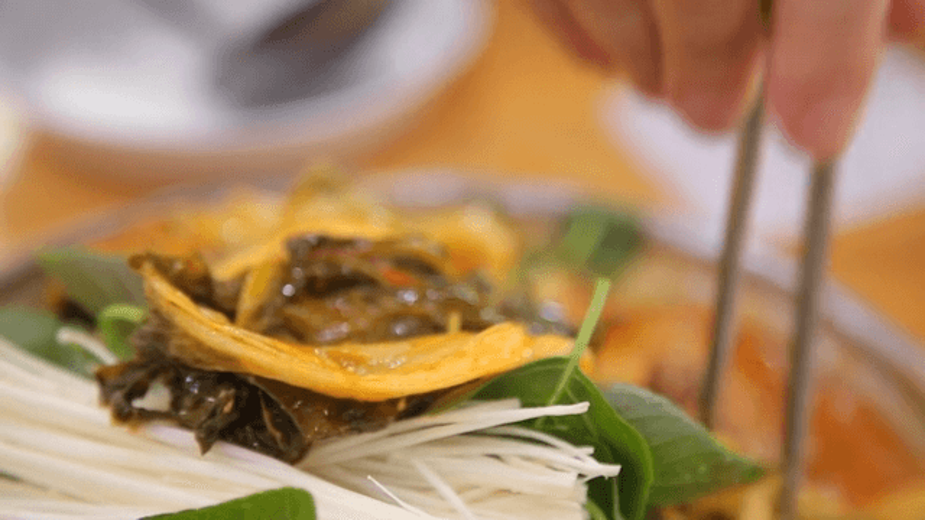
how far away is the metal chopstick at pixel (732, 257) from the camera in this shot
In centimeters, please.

37.0 cm

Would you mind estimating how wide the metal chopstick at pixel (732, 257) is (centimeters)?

0.6 cm

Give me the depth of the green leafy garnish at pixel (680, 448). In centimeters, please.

32.5 cm

